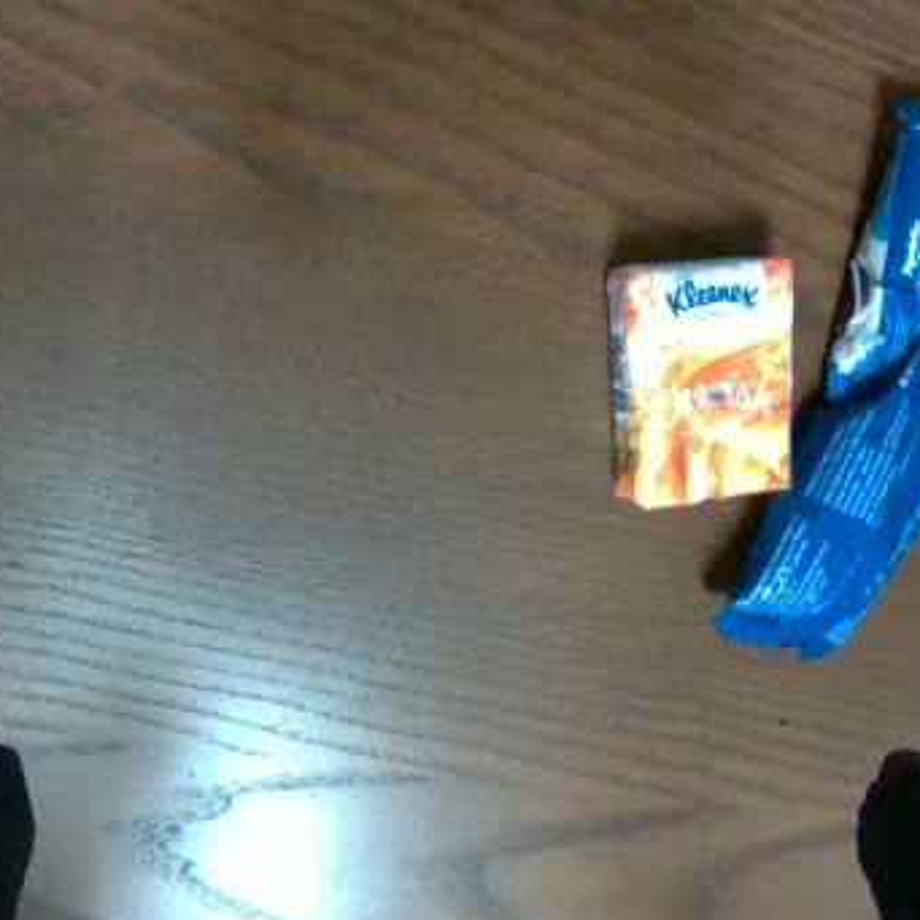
<question>If this image were displayed mirrored, would the orange pack show up on the left or right half?</question>
<answer>left</answer>
<question>Would a gripper starting at the left edge of the image have less or more risk of hitting the orange pack than one at the right edge?</question>
<answer>less</answer>
